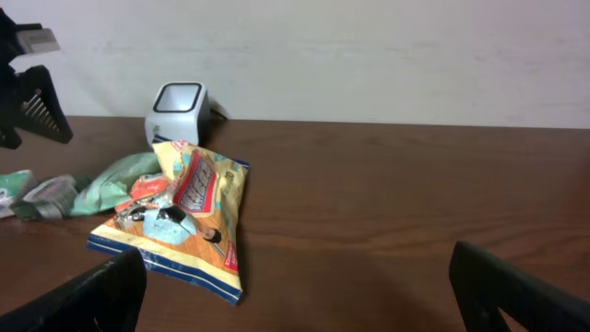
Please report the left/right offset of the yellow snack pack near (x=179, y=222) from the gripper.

Left: 9.7 centimetres

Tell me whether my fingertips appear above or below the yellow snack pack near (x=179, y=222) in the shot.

Below

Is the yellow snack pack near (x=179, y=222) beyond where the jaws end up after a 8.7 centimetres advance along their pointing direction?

Yes

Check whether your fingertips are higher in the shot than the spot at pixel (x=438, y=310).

Yes

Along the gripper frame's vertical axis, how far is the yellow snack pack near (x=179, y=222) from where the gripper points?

Down: 7.9 centimetres

